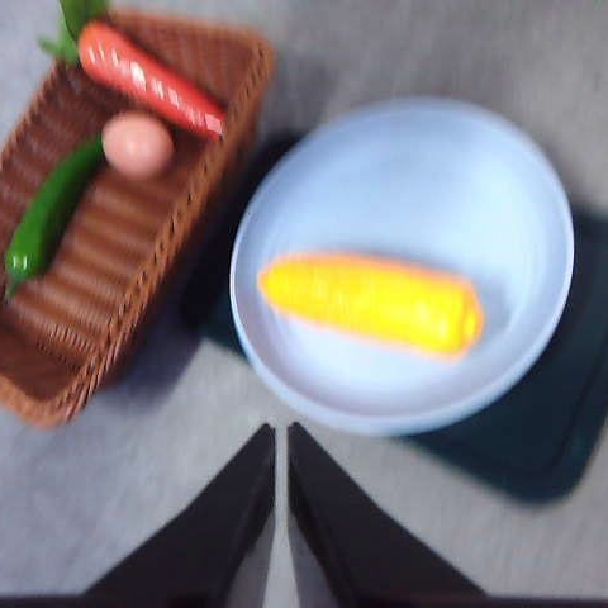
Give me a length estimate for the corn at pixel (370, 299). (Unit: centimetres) 13.1 cm.
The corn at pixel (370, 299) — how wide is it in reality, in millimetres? 46 mm.
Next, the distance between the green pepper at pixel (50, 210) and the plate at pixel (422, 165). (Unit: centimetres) 27.9 cm.
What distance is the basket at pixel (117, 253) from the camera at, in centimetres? 43.6 cm.
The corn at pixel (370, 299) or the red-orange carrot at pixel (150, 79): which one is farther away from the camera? The red-orange carrot.
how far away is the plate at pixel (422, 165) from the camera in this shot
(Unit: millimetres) 369 mm.
